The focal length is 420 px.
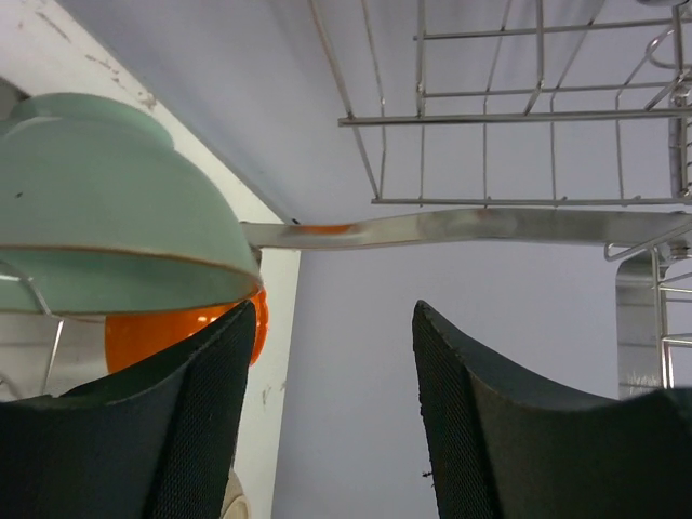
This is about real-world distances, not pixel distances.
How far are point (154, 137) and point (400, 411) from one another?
2.125 feet

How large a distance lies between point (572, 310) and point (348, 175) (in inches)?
18.26

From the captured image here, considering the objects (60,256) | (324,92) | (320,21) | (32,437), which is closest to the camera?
(32,437)

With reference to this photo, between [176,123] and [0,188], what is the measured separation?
27.9 cm

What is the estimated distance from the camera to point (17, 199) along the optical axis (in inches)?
3.87

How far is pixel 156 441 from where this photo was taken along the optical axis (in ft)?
0.236

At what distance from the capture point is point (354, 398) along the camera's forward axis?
2.353ft

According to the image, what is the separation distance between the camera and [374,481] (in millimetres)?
690

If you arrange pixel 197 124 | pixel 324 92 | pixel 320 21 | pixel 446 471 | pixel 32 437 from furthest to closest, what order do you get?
pixel 197 124 → pixel 324 92 → pixel 320 21 → pixel 446 471 → pixel 32 437

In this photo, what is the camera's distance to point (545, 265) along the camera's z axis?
0.709 m

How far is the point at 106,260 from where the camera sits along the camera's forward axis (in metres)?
0.188

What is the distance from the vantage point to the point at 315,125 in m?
0.360

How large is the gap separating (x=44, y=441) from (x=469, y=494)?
0.070m

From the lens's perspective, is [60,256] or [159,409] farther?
[60,256]

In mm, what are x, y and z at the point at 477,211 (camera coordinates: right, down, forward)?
(78, -32, 264)

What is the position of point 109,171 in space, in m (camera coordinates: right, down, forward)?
(-0.066, -0.025, 0.114)

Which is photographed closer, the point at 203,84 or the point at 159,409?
the point at 159,409

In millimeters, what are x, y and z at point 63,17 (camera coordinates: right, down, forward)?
(-165, -140, 238)

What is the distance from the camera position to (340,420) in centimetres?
71.4

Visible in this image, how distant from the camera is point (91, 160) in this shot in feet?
0.373

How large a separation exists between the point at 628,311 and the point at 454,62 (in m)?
0.196

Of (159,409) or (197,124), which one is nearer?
(159,409)

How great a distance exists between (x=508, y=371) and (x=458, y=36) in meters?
0.196
